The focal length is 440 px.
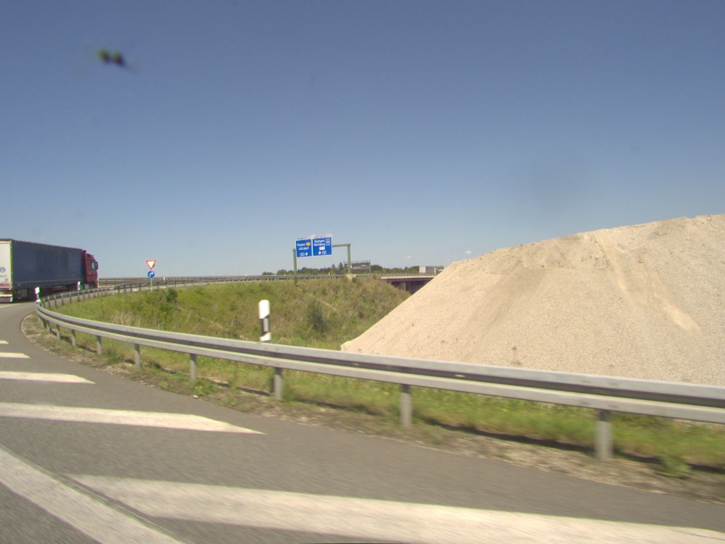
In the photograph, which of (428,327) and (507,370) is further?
(428,327)

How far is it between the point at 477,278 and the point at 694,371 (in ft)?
48.7

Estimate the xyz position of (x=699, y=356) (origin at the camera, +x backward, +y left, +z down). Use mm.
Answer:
(-21596, -16114, 3897)

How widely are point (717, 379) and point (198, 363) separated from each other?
22.7 meters

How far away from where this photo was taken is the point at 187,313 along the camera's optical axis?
135 feet

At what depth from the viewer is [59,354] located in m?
9.93

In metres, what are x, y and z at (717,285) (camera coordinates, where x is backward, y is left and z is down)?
(-25.23, -19.74, 0.73)

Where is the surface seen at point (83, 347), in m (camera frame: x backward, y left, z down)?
(-11.24, 7.18, 1.86)

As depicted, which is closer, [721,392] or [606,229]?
[721,392]

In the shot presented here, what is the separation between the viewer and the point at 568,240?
32082mm

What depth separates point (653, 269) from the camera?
1071 inches

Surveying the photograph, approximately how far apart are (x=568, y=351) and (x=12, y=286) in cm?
3371

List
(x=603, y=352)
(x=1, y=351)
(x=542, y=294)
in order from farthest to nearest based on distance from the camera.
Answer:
(x=542, y=294), (x=603, y=352), (x=1, y=351)

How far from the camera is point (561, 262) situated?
1188 inches

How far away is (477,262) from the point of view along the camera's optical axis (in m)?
36.8

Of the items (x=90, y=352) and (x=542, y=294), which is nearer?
(x=90, y=352)

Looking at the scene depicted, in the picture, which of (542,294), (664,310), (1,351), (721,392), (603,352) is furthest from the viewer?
(542,294)

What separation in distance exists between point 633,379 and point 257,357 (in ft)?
69.1

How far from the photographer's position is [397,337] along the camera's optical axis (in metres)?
33.6

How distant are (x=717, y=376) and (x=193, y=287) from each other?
167 feet

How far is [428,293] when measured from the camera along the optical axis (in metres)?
38.1

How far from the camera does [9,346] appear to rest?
432 inches

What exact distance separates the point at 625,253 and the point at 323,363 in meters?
21.9
